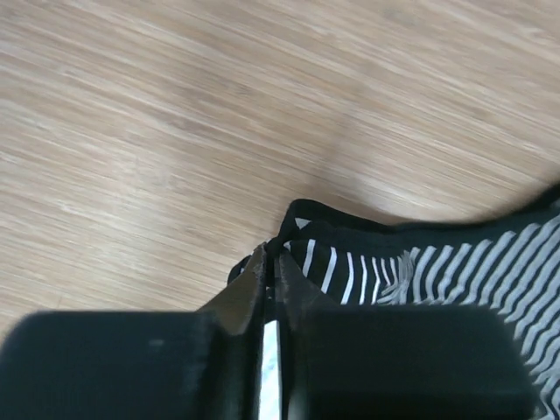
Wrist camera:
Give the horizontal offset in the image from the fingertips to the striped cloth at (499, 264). 139 millimetres to the right
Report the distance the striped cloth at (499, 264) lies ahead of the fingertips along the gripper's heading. 27 millimetres
